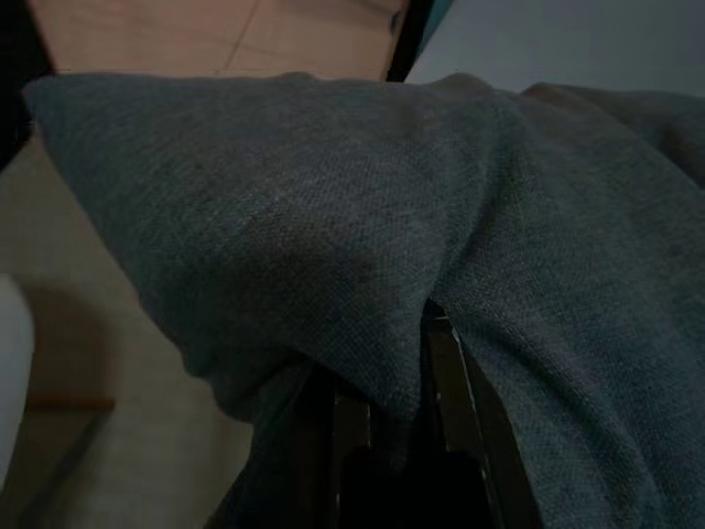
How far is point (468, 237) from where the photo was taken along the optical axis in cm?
10.4

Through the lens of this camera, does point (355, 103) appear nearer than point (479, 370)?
No

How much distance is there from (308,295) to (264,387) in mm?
33

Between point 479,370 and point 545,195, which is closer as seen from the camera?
point 479,370

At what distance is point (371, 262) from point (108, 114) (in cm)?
8.1

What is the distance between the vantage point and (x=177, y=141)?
0.099m

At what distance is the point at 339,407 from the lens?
7.2 centimetres

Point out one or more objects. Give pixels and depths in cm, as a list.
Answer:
- grey fabric [364, 252]: 7.6 cm

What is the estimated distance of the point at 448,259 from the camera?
9.9 centimetres

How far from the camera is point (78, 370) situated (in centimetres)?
78.3

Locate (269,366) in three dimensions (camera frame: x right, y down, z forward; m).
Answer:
(-0.018, 0.021, 0.092)

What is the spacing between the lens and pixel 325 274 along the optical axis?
0.248 feet

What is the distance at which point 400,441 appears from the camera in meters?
0.074

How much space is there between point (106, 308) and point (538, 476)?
90.7cm

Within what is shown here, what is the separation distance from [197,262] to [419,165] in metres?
0.051

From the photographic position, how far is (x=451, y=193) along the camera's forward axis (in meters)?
0.101

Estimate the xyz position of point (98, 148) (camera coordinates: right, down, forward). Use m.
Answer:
(-0.061, -0.027, 0.105)
